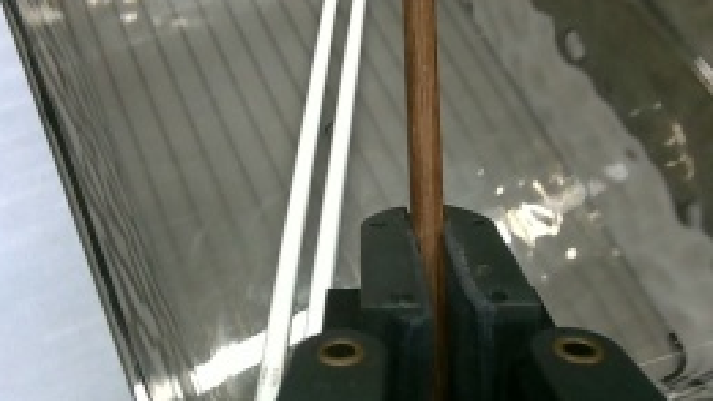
Is the spot at pixel (20,47) nearer to the camera than the spot at pixel (4,203), or the other way round? -> spot at pixel (20,47)
Estimate how far from the lens the spot at pixel (198,334) is. Measure in cm. Leave out the unit. -> 18.8
Please report the distance between the lens and the spot at pixel (372,364). Measure in cm. Leave out the unit. -> 6.9
How far away from the viewer does the spot at pixel (514,75) sit? Measure in cm. Leave out the unit. -> 23.2
depth from camera for the spot at pixel (523,304)
Measure in cm. Leave out the unit. -> 7.6
If I drew a straight line from the spot at pixel (4,203) to the spot at pixel (523,304), how long would it be? Measure in cm. Leave out the unit. -> 19.0
